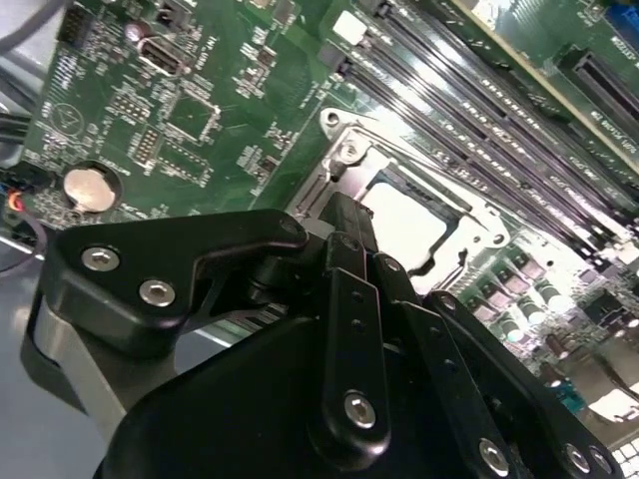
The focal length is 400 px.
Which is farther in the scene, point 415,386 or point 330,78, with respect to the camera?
point 330,78

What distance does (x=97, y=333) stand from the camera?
6.9 centimetres

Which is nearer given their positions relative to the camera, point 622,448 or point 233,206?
point 233,206

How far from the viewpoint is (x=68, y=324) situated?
69mm

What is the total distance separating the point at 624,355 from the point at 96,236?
247mm

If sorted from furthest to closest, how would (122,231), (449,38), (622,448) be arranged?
(622,448) → (449,38) → (122,231)

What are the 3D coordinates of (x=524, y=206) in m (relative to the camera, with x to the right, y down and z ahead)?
(0.091, -0.013, 0.174)

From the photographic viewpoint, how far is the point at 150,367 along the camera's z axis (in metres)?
0.070

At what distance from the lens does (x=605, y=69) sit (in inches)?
5.45

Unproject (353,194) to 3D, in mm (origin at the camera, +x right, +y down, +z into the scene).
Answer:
(15, -17, 163)

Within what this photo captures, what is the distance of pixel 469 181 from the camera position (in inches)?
6.60

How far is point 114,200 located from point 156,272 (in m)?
0.108

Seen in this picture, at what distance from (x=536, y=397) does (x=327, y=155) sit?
0.350ft

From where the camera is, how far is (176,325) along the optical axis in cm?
7.0

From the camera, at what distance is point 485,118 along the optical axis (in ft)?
0.505

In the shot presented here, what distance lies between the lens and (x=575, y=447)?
84mm

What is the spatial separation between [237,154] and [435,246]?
3.73 inches

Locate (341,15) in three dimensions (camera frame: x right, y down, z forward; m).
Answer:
(0.007, -0.069, 0.122)

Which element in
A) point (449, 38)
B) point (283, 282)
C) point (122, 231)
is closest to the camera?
point (122, 231)

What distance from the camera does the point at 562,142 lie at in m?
0.159

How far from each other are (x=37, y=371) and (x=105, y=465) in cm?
4.0

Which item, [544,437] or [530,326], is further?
[530,326]
